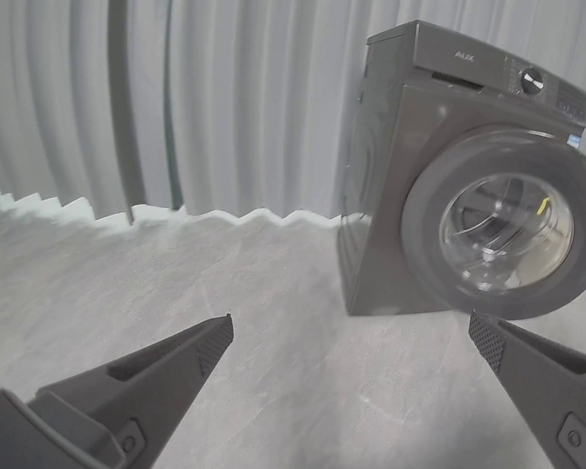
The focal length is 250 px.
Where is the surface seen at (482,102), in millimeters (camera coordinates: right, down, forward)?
(378, -261, 373)

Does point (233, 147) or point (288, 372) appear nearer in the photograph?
point (288, 372)

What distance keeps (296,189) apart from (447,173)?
81.1 cm

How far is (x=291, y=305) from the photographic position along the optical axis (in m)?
0.878

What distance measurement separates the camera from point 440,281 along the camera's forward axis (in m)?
0.574

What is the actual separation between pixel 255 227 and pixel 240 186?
0.671ft

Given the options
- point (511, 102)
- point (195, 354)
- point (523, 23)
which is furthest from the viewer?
point (523, 23)

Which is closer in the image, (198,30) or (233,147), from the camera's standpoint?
(198,30)

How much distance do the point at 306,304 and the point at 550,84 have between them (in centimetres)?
96.2

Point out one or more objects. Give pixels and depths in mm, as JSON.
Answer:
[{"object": "dark grey washing machine", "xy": [385, 140], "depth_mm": 479}]

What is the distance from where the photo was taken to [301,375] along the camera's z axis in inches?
26.96

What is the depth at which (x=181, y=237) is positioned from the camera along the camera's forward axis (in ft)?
3.697

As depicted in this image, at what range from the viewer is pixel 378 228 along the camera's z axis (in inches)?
23.16

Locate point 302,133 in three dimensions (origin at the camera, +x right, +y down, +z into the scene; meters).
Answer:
(0.029, -0.426, 1.025)

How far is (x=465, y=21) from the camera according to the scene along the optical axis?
63.8 centimetres

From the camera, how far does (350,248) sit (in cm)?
81.1

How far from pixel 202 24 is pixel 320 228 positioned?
100.6 cm

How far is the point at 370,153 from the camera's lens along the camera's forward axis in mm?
604
